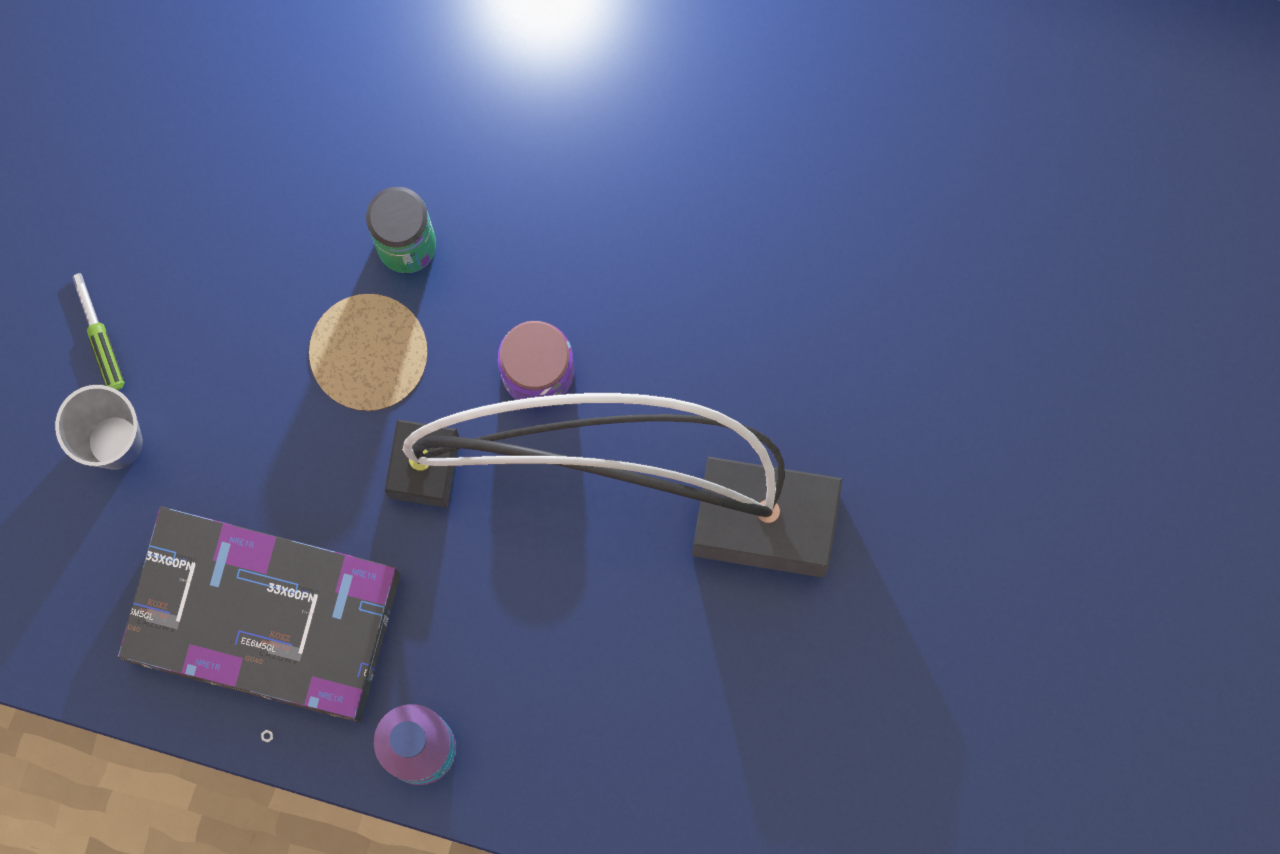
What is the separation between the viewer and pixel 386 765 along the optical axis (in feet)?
10.109

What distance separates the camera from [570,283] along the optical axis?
326.0cm

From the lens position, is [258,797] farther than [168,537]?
Yes

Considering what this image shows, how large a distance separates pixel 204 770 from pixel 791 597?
909mm

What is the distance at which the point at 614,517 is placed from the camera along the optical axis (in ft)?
10.601

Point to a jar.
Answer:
(535,361)

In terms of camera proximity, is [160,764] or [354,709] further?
[160,764]

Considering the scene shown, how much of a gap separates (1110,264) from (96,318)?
0.903 metres

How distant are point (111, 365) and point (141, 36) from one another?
30.3 centimetres

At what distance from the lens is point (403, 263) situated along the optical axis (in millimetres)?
3208

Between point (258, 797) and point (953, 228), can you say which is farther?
point (258, 797)

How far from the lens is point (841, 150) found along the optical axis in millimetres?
3275

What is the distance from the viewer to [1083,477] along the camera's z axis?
3.235 m

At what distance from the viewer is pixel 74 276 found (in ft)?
10.660

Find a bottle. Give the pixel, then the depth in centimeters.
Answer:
(414, 744), 303.9 centimeters

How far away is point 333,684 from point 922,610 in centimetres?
52.1

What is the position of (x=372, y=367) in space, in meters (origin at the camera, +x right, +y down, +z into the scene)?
(-0.237, -0.053, 3.246)

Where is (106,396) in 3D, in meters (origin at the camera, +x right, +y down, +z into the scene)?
(-0.462, -0.026, 3.163)

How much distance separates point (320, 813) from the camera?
386.7cm
